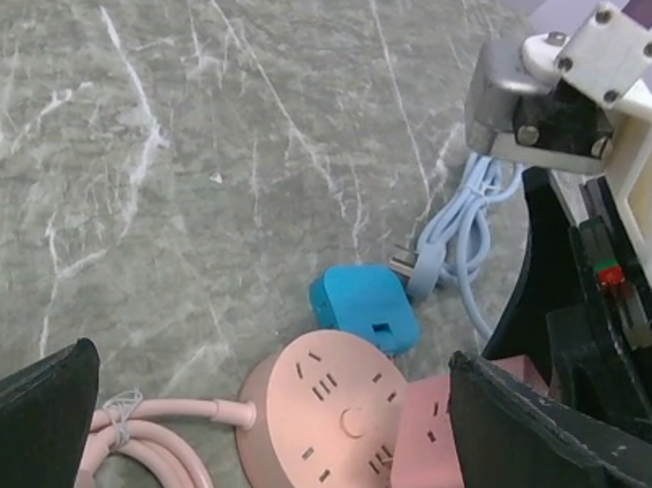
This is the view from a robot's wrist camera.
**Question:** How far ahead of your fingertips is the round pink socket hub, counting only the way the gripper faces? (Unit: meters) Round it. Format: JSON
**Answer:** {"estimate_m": 0.05}

